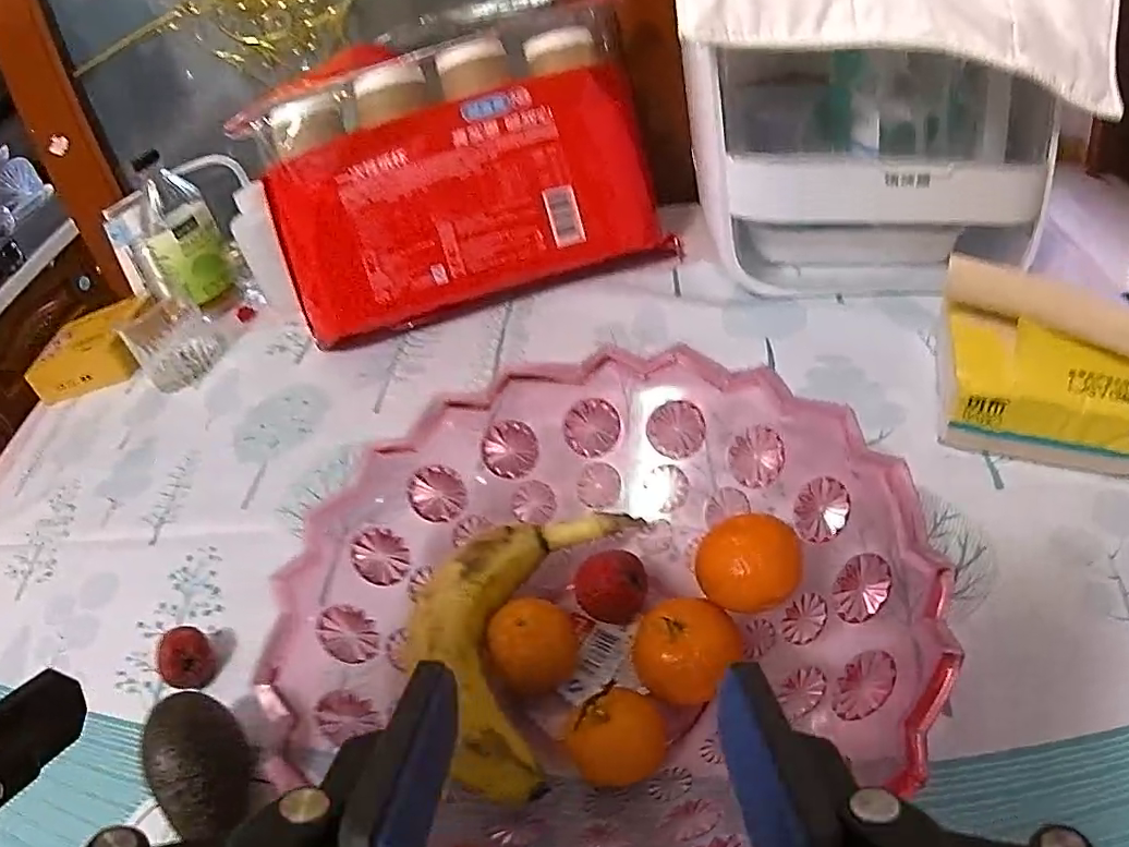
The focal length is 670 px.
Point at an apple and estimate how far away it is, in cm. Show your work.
Pixel: (611, 587)
Edges: (573, 587), (647, 587)
Apparent size = 647 - 573 = 74 px
True size ≈ 3.3 cm
Depth = focal length · true size / apparent size = 670 · 3.3 / 74 = 29.9 cm
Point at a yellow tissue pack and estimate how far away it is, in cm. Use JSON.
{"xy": [1022, 389], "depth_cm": 29.6}
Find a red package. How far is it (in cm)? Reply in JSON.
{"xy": [441, 207], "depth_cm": 44.3}
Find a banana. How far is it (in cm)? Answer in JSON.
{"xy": [489, 567], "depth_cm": 29.2}
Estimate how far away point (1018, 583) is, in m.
0.281
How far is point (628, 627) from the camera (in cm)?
30.2
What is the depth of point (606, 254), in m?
0.482
